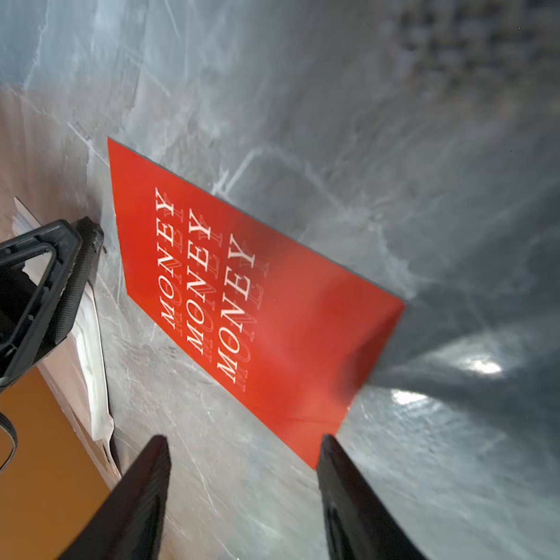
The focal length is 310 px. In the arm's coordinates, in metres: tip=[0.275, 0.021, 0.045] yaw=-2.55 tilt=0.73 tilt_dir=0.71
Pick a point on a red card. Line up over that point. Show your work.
Red card: pixel (284, 323)
Spot straight below the gripper: (309, 378)
Gap right in the picture: about -0.012 m
Gap up in the picture: about 0.018 m
Picture right, in the arm's axes = (cos(yaw), sin(yaw)) = (cos(-2.55), sin(-2.55)) = (-0.830, -0.558)
Picture up, in the arm's axes = (-sin(yaw), cos(yaw)) = (0.558, -0.830)
Move = gap right * picture right + gap up * picture up = -0.012 * (-0.830, -0.558) + 0.018 * (0.558, -0.830) = (0.020, -0.008) m
Target = tip + move = (0.275, 0.021) + (0.020, -0.008) = (0.295, 0.013) m
Length of the move = sqrt(0.020^2 + (-0.008)^2) = 0.022 m
Lined up before moving (within 0.02 m)? 0.022 >= 0.02, so no
